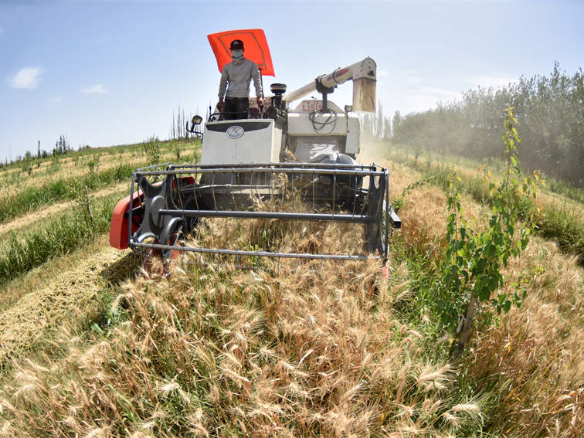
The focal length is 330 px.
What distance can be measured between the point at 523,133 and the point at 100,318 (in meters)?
31.0

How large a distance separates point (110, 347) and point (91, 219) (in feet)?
12.9

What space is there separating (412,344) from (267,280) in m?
1.02

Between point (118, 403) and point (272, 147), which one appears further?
point (272, 147)

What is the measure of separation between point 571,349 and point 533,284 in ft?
4.89

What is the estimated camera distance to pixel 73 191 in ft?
28.7

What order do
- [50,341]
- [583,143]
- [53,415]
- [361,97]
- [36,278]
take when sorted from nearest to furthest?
[53,415] → [50,341] → [36,278] → [361,97] → [583,143]

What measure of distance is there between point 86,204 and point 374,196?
491cm

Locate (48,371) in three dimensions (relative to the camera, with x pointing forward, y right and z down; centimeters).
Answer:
(199, -148, 92)

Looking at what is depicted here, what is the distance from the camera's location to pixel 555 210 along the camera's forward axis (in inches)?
260

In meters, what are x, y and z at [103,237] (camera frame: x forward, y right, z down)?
(5.11, -2.91, 0.29)

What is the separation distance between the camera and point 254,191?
13.0 feet

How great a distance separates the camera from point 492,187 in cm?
213

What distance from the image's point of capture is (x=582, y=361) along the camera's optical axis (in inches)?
85.7

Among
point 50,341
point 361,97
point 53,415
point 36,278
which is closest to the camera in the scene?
point 53,415

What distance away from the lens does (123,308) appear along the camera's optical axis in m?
3.05

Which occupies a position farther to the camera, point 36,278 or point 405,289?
point 36,278

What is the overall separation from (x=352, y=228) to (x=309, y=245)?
0.66 meters

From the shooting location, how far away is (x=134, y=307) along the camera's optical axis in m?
2.43

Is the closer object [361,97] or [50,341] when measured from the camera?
[50,341]

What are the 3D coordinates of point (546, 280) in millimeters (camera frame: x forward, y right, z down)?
(3841, 2880, 690)

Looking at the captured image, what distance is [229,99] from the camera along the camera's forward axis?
210 inches

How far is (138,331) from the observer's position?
6.99 ft
